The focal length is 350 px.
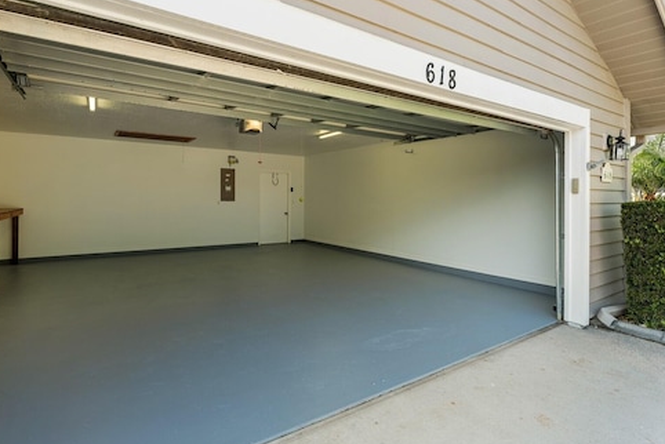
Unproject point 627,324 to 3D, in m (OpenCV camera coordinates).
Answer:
(2.99, 1.03, 3.84)

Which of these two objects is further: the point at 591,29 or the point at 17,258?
the point at 17,258

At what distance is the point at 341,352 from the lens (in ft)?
10.2

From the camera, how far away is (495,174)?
5.63m

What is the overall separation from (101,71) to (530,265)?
5726mm

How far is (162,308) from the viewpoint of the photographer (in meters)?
4.13

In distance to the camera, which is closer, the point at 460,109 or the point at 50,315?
the point at 460,109

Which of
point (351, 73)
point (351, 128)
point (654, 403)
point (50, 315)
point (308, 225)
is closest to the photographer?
point (351, 73)

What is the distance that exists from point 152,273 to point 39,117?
9.92 ft

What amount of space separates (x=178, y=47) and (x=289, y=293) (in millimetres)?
3776

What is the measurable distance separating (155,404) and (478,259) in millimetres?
5117

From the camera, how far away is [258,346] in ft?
10.4

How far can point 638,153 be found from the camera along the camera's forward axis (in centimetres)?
738

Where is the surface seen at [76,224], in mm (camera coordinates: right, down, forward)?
(-5273, 31, 6945)

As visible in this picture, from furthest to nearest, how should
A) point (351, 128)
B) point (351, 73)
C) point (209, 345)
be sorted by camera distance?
1. point (351, 128)
2. point (209, 345)
3. point (351, 73)

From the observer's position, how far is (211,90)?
131 inches

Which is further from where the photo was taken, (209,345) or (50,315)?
(50,315)

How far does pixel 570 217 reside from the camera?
3.90 meters

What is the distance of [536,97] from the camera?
3194mm

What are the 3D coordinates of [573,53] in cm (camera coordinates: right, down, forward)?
(241, -171, 360)

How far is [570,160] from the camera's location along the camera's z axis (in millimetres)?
3867

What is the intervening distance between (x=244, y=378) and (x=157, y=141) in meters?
6.35

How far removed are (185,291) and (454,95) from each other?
4171 mm
